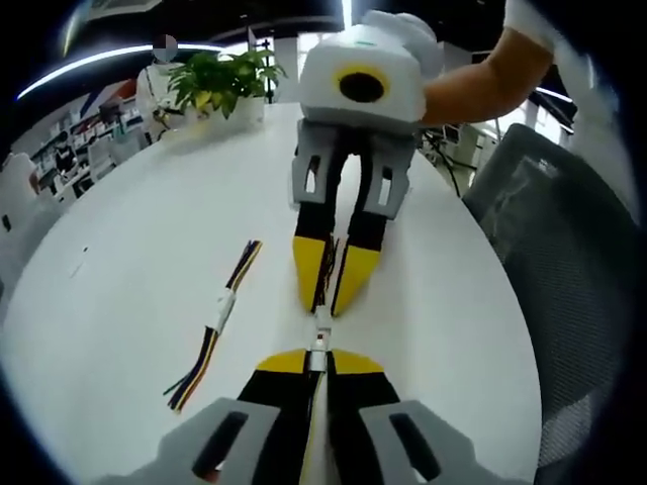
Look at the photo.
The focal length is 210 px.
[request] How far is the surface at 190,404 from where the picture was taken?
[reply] 0.089 meters
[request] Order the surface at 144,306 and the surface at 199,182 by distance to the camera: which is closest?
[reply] The surface at 144,306
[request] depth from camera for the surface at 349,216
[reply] 0.231 meters
